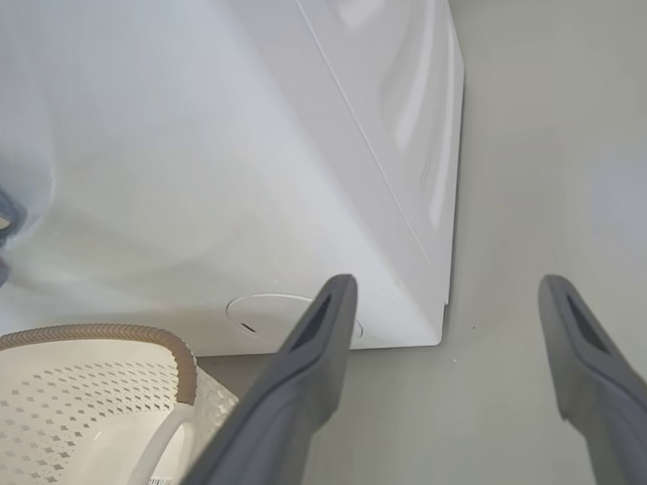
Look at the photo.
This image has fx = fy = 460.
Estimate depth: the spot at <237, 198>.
Looks like 10.3 inches.
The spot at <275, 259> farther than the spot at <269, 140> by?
It's 3.6 inches farther away.
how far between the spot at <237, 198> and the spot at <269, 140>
It comes to 2.1 inches.
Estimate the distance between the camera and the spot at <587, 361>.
2.7 inches, roughly.
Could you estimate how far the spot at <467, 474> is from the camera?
Close to 13.4 inches.
